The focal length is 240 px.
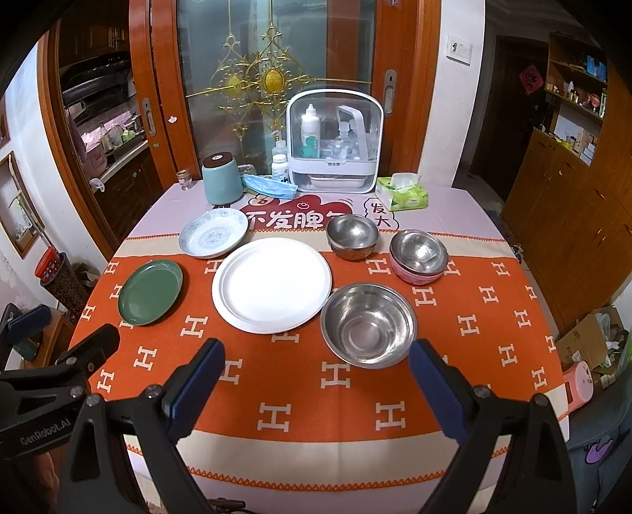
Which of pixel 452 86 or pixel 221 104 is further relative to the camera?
pixel 221 104

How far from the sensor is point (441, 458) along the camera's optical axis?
0.242m

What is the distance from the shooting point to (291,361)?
36.0cm

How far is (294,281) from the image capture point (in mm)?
461

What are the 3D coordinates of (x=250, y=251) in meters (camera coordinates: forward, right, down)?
(0.500, -0.142, -0.045)

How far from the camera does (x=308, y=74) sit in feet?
1.785

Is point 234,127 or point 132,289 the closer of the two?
point 132,289

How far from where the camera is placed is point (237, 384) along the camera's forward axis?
13.00 inches

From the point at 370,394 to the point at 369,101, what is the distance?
65.2cm

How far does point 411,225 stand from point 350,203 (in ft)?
0.590

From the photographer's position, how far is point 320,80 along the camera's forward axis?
56.2 centimetres

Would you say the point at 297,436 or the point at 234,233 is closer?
the point at 297,436

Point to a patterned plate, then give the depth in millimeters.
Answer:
[213, 237], 545 millimeters

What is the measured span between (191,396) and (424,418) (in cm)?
34.7

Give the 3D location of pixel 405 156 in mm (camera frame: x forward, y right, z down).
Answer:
(699, 294, -385)

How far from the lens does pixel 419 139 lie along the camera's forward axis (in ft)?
2.133

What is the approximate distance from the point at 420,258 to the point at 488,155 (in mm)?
3226

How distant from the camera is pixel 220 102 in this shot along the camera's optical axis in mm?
599

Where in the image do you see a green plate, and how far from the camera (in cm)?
(150, 292), 43.3 cm
